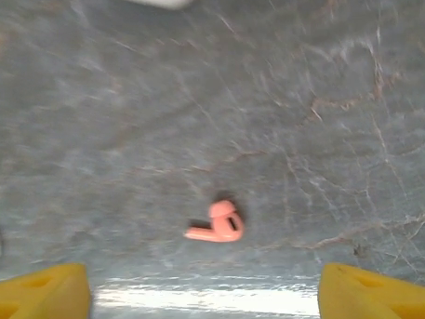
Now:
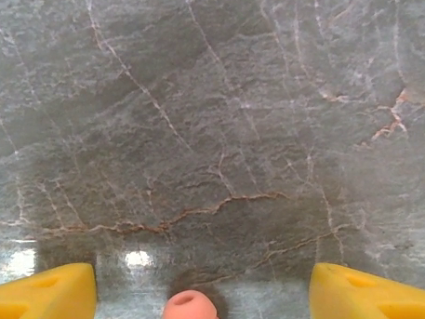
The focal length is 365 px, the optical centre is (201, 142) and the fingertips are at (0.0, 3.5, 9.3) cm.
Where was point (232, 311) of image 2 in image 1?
[246, 214]
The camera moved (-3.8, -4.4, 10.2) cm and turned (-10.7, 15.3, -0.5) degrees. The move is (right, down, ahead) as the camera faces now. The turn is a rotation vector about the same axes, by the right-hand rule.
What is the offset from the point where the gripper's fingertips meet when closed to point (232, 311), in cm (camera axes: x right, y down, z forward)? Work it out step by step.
In image 1: (246, 214)
Lens distortion: small
Without the rotation = (246, 214) rotated by (10.7, -15.3, 0.5) degrees = (147, 145)
Disparity in y = 145 - 311 = -166 px
Pixels from centre = 145 - 142 = 3 px
Depth = (focal length * move down - pixels from centre * move ahead) / disparity = (365 * (-4.4) - 3 * 10.2) / (-166) = (-1606 - 30.6) / (-166) = -1636.6 / (-166) = 9.9 cm
Right of the camera = (x - centre x) * depth / focal length = (232 - 201) * 9.9 / 365 = 0.8 cm
Down from the camera = (y - centre y) * depth / focal length = (311 - 142) * 9.9 / 365 = 4.6 cm
Offset = (right, down, depth) - fingertips = (0.8, 4.6, 9.9) - (0.0, 3.5, 9.3) = (0.8, 1.1, 0.6) cm
Between the fingers? maybe
